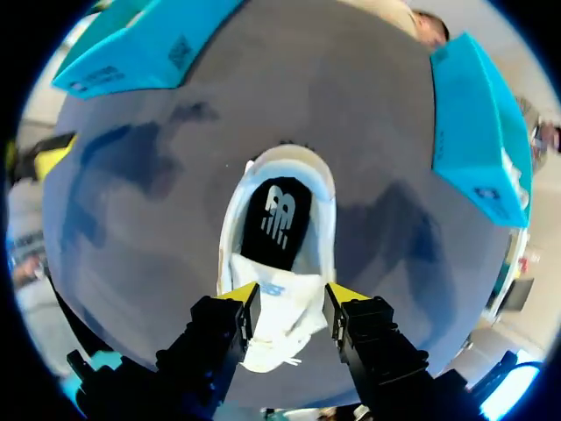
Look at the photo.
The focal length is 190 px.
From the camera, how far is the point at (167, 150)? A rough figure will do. 8 inches
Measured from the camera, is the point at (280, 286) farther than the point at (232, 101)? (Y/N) N
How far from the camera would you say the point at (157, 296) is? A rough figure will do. 8 inches
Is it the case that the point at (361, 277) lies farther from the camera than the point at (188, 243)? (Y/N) Y
